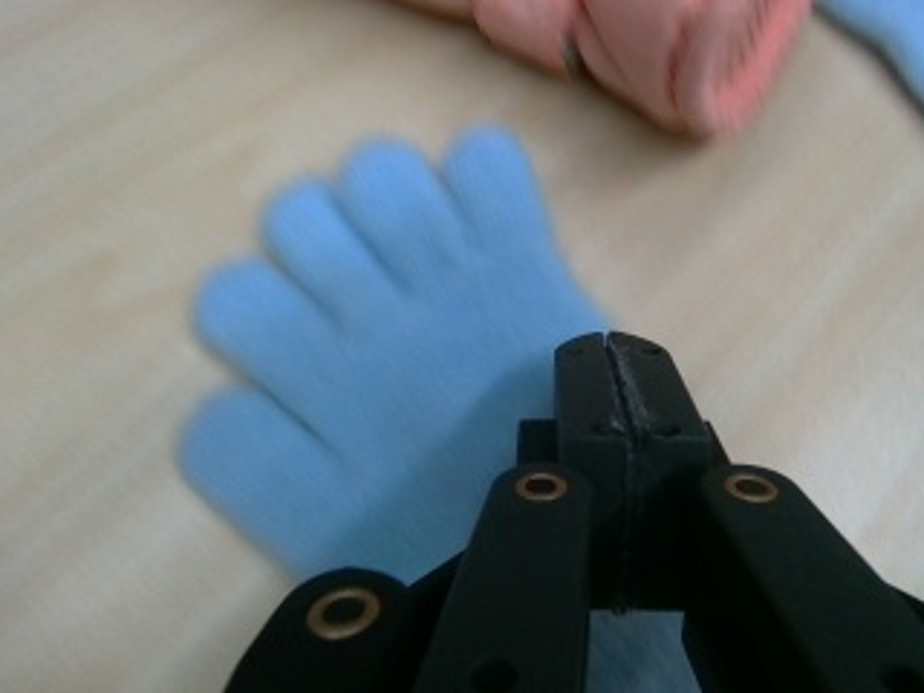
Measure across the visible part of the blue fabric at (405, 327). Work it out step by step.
Physical span ≈ 9.5 cm
Edges: (241, 527), (533, 174)
Span in pixels = √((533 - 241)² + (527 - 174)²) = 458 px
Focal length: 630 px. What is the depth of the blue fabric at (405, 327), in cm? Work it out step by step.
Depth = focal length × physical span / span in pixels = 630 × 9.5 / 458 = 13.1 cm
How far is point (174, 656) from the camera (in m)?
0.107
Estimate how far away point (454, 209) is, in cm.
14.0
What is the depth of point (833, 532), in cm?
6.4
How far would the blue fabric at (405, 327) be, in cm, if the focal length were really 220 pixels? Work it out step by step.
Depth = focal length × physical span / span in pixels = 220 × 9.5 / 458 = 4.6 cm
